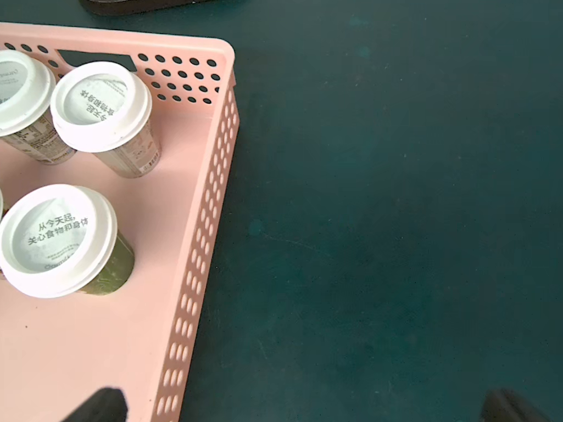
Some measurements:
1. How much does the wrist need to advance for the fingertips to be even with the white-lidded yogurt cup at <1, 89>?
240 mm
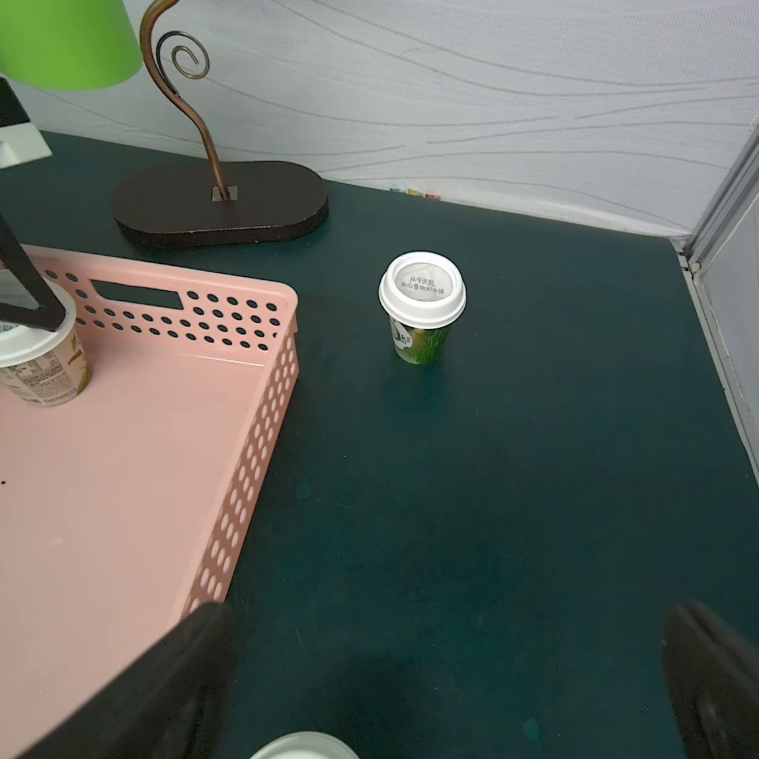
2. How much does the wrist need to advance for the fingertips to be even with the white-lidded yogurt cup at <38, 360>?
210 mm
